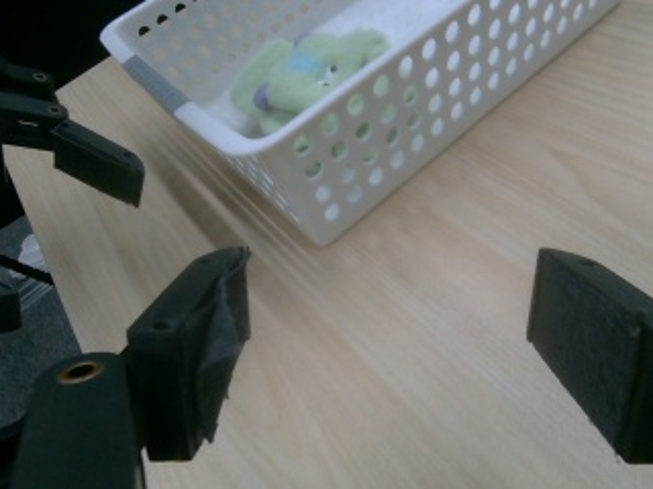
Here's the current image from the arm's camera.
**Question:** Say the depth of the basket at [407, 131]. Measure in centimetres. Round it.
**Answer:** About 22 cm from the camera.

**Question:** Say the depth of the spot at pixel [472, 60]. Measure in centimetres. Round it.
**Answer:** About 22 cm from the camera.

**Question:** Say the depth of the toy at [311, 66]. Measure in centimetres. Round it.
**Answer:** About 26 cm from the camera.

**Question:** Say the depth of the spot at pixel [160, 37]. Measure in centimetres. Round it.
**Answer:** About 31 cm from the camera.

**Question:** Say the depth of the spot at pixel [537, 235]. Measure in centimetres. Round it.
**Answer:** About 20 cm from the camera.

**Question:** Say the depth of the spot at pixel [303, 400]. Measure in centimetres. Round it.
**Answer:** About 20 cm from the camera.

